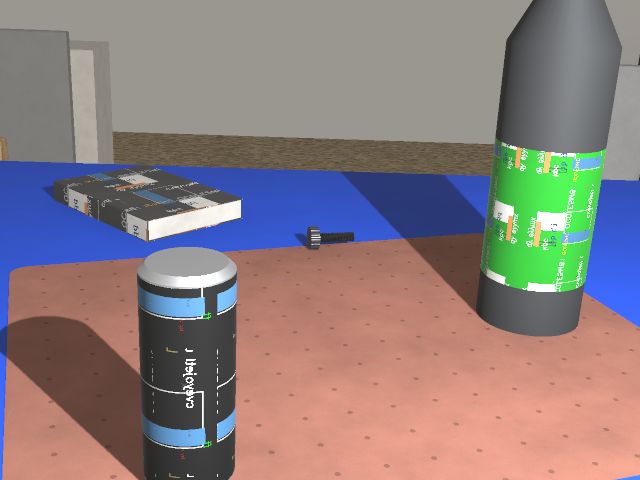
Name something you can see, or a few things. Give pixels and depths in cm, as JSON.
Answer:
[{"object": "can", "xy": [187, 363], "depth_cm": 43.7}]

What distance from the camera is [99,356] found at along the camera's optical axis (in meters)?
0.62

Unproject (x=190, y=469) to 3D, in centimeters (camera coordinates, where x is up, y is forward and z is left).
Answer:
(-12.7, 45.9, 7.1)

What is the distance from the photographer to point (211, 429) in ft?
1.50

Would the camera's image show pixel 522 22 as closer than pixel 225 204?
Yes

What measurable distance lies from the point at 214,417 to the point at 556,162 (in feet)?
1.12

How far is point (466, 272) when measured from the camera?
0.82 metres

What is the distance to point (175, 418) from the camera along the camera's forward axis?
0.45 meters

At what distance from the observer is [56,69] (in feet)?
9.53

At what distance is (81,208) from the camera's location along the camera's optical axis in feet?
3.10

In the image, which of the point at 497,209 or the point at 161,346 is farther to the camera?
the point at 497,209

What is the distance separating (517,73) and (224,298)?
32.7 centimetres

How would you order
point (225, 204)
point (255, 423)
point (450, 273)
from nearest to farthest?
point (255, 423) < point (450, 273) < point (225, 204)

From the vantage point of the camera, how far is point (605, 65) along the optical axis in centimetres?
62.1

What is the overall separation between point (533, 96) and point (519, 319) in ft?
0.60

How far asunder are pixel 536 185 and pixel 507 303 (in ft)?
0.34

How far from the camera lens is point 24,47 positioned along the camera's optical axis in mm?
2875

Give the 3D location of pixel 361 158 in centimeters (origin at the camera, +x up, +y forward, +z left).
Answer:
(47.2, 482.1, -24.0)
